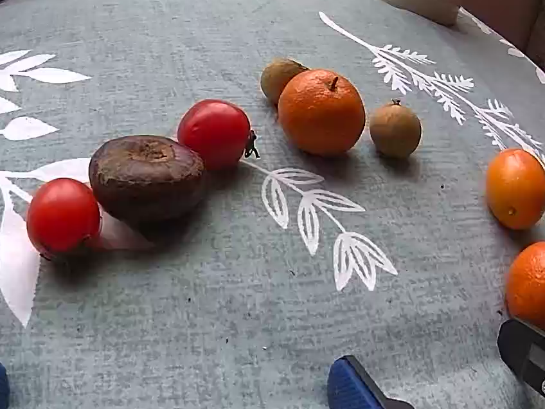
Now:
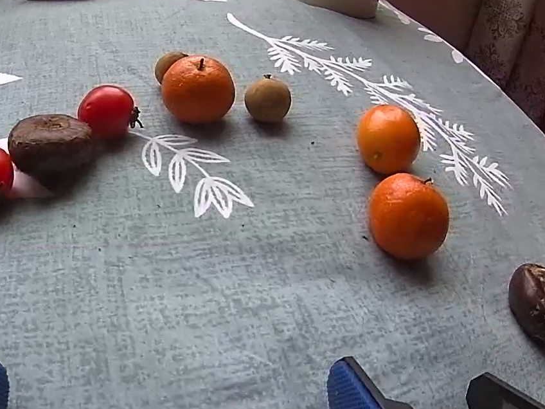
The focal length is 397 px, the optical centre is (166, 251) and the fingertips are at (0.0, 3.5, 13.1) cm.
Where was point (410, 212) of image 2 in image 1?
out of view
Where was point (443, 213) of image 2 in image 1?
out of view
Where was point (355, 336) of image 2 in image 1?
out of view
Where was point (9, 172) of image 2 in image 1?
[95, 217]
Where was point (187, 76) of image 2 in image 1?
[318, 97]
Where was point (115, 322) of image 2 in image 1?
out of view
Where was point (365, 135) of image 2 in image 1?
[499, 185]
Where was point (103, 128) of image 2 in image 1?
[215, 158]
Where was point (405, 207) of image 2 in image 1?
out of view
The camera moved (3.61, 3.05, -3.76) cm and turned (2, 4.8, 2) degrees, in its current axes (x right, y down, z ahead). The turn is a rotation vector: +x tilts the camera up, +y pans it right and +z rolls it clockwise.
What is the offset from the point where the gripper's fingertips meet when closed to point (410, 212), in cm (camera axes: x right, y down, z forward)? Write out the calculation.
In image 1: out of view, so can't triangulate
Estimated depth ≈ 13.9 cm
Right of the camera ≈ 10.0 cm
Down from the camera ≈ -1.6 cm
From the fingertips = (right, down, depth) − fingertips = (10.0, -1.6, 13.9) − (0.0, 3.5, 13.1) = (10.0, -5.1, 0.8) cm
Between the fingers? no
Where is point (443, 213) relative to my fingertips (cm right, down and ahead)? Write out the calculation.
In image 1: out of view, so can't triangulate
Estimated depth ≈ 13.8 cm
Right of the camera ≈ 11.8 cm
Down from the camera ≈ -1.6 cm
From the fingertips = (right, down, depth) − fingertips = (11.8, -1.6, 13.8) − (0.0, 3.5, 13.1) = (11.8, -5.1, 0.7) cm
Between the fingers? no
